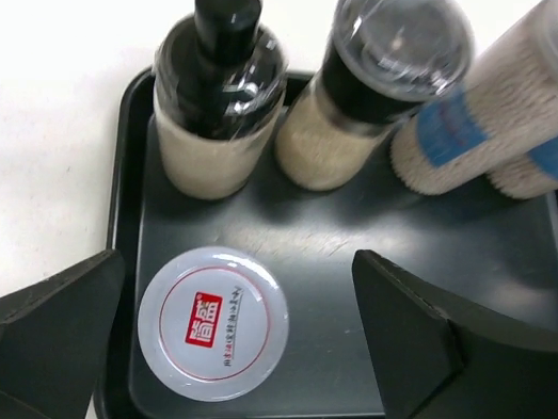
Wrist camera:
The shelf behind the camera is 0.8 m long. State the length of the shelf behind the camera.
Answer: 0.8 m
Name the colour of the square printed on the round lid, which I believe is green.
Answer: red
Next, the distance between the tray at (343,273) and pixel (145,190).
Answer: My estimate is 143 mm.
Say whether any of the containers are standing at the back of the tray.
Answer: yes
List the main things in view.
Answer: tray, bottles, round white lid, gripper fingers
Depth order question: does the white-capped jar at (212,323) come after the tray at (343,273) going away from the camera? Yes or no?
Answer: no
